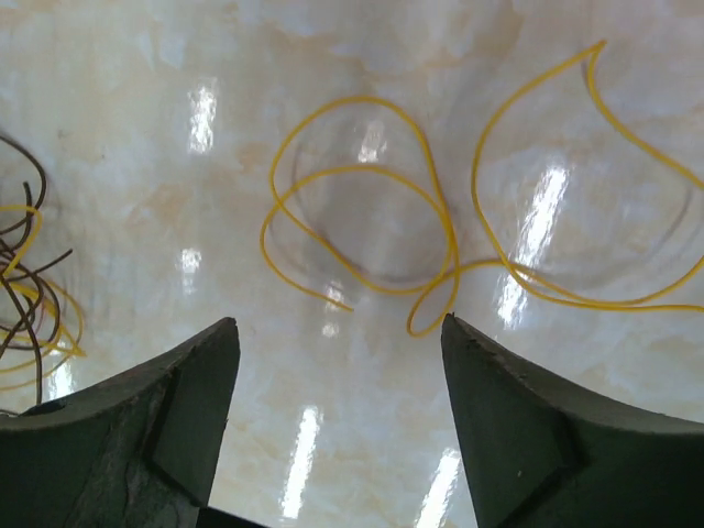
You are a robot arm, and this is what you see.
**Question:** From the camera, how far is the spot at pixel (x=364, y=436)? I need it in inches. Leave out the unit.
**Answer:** 8.8

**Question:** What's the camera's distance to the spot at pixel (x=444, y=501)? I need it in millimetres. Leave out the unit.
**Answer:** 226

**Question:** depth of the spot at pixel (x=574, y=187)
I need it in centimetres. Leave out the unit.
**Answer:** 17.1

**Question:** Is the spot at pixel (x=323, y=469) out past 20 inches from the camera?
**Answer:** no

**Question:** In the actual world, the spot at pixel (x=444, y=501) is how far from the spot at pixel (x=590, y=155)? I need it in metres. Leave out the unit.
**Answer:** 0.182

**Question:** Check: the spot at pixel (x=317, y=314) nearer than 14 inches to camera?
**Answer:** yes

